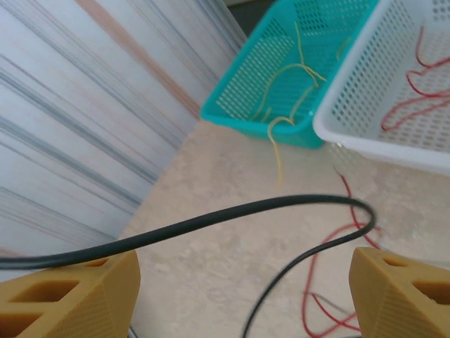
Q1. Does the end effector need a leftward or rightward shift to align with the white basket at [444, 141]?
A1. Right, no doubt.

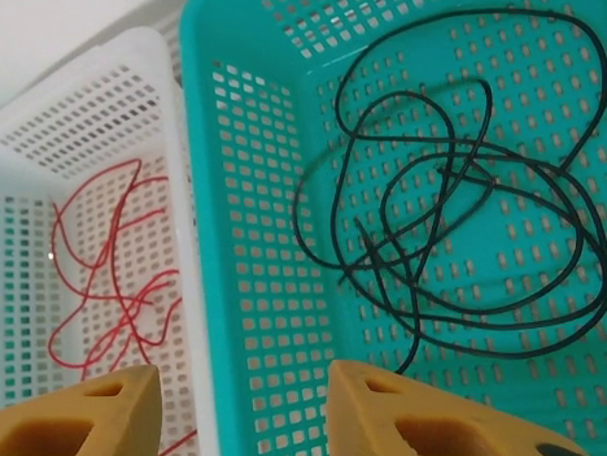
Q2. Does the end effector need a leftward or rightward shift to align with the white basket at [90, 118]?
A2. Left, no doubt.

